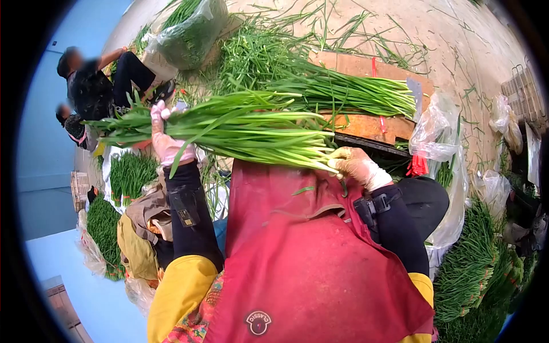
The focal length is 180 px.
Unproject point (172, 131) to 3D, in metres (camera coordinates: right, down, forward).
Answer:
(-0.204, -0.073, 0.265)

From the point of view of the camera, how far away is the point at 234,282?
19.2 centimetres

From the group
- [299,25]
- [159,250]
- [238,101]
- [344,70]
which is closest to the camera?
[238,101]

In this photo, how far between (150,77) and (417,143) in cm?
154.5

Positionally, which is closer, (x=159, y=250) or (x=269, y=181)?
(x=269, y=181)

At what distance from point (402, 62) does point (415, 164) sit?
673 mm

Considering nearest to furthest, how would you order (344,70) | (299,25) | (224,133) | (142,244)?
1. (224,133)
2. (344,70)
3. (142,244)
4. (299,25)

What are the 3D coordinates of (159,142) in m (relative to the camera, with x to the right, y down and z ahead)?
(-0.220, -0.050, 0.245)

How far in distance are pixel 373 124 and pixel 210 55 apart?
113.3cm

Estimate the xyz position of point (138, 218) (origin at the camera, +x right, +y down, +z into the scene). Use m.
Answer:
(-0.720, 0.227, 0.609)

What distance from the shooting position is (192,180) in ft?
0.928

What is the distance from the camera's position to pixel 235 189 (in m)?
0.401

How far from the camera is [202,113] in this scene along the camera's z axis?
0.945 ft

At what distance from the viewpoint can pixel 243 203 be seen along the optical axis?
399mm

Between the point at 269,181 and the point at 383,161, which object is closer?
the point at 269,181

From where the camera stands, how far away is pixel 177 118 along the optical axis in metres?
0.253

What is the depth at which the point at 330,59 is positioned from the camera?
51.7cm

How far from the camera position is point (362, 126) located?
0.510m

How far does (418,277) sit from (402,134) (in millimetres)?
455

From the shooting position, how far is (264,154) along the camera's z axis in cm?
33.3

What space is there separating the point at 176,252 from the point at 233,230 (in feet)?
0.486

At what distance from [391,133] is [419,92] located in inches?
8.56
